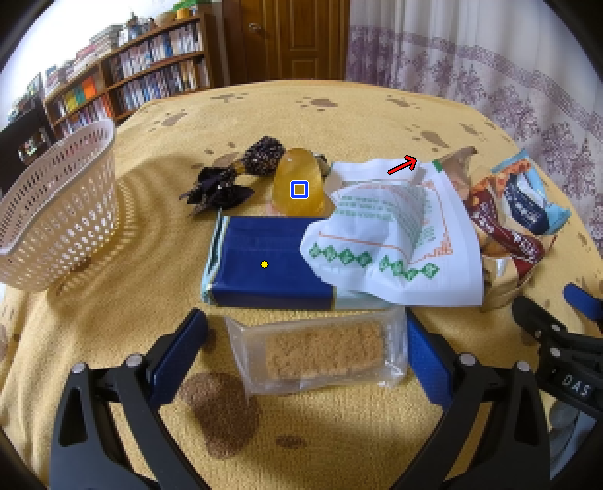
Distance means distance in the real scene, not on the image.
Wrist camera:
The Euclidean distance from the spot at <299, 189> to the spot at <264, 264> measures 51 mm.
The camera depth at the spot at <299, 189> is 135 mm.
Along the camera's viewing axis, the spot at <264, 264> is 115 mm out.
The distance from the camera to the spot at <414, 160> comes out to 125 mm.
